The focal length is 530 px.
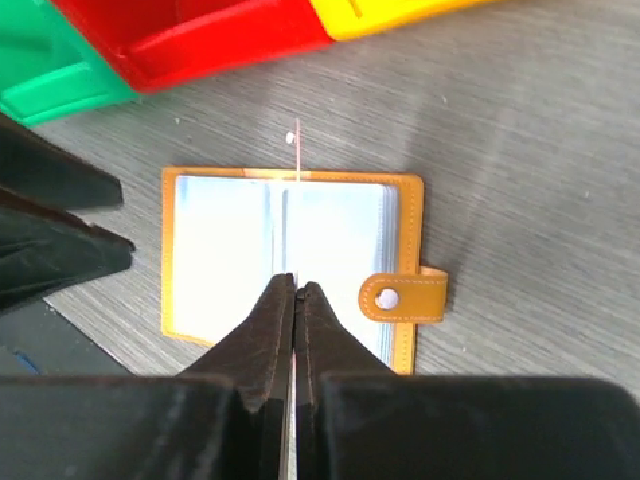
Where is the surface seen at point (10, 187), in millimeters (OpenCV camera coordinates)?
(-135, -23, 224)

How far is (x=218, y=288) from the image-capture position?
29.8cm

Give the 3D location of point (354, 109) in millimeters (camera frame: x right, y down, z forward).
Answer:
(16, -63, 252)

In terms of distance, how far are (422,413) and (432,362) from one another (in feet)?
0.732

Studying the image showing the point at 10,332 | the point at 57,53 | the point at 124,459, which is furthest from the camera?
the point at 10,332

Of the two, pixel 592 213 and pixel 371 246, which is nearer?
pixel 592 213

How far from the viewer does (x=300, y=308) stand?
11.8 centimetres

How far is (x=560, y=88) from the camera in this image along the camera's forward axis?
207mm

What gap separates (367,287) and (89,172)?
13.9 cm

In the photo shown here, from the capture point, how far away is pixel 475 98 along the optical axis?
8.81 inches

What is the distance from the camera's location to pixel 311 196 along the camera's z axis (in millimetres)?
259

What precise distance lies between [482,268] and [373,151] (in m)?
0.073

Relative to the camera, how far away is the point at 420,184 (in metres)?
0.238

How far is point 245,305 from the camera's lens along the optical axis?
290mm

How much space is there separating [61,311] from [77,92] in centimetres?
17.7

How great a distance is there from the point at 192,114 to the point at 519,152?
0.182 m

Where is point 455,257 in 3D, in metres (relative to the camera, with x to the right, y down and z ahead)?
(0.060, 0.008, 0.236)

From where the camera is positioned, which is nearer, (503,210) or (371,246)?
(503,210)

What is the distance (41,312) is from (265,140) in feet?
0.819

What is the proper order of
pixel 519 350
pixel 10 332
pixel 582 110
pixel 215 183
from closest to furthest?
1. pixel 582 110
2. pixel 519 350
3. pixel 215 183
4. pixel 10 332

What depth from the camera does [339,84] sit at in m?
0.254

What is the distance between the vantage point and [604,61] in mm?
198
